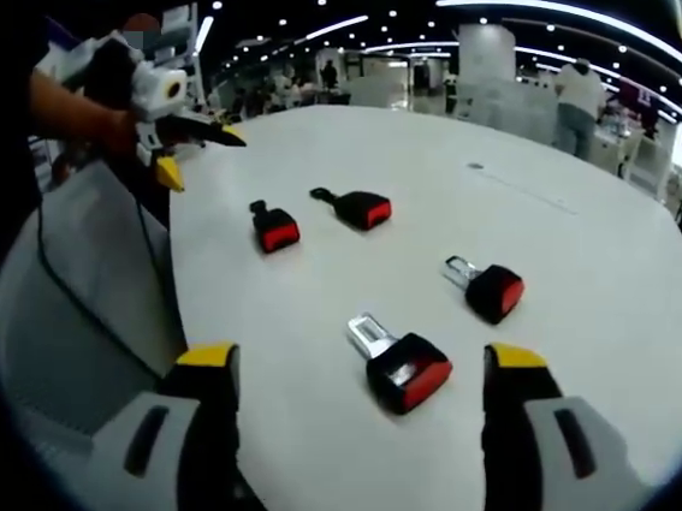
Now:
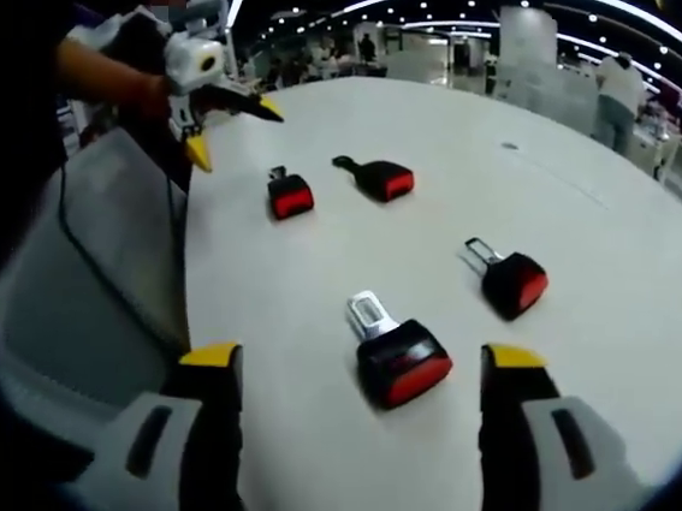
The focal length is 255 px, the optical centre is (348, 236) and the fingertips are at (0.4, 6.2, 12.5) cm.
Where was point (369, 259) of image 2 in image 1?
[360, 283]
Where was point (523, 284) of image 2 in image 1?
[503, 292]
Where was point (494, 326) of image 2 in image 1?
[482, 331]
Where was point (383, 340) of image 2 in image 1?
[388, 353]
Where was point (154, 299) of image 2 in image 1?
[143, 334]
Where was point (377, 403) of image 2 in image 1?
[390, 409]
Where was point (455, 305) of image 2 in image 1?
[443, 317]
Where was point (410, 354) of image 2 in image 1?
[416, 361]
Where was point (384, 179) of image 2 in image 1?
[364, 209]
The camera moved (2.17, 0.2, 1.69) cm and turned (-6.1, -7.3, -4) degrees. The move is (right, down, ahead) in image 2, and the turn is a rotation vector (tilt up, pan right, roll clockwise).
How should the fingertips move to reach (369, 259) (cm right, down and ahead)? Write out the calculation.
Same point in image 1: (360, 283)
Lens distortion: small
With the camera's turn undone = (360, 283) rotated by (6.1, 7.3, 4) degrees = (390, 258)
Shift in x = 390 - 369 = 21 px
Pixels from centre = 390 - 348 = 42 px
Depth = (focal length · move right - pixels from centre · move ahead) / shift = (255 · 2.17 - 42 · 1.69) / 21 = (553.35 - 70.98) / 21 = 482.37 / 21 = 23.0 cm
Right of the camera = (x - centre x) · depth / focal length = (369 - 348) · 23.0 / 255 = 1.9 cm
Down from the camera = (y - centre y) · depth / focal length = (259 - 236) · 23.0 / 255 = 2.1 cm
Offset = (right, down, depth) - fingertips = (1.9, 2.1, 23.0) - (0.4, 6.2, 12.5) = (1.5, -4.1, 10.5) cm
Is that point where the fingertips would close? no
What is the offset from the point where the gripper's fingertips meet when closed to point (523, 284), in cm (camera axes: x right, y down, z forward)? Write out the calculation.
Same point in image 1: (503, 292)
Lens distortion: too large to triangulate
Depth by eye ≈ 15.5 cm
Right of the camera ≈ 13.0 cm
Down from the camera ≈ 3.5 cm
Offset = (right, down, depth) - fingertips = (13.0, 3.5, 15.5) - (0.4, 6.2, 12.5) = (12.6, -2.7, 3.0) cm
Is that point where the fingertips would close? no
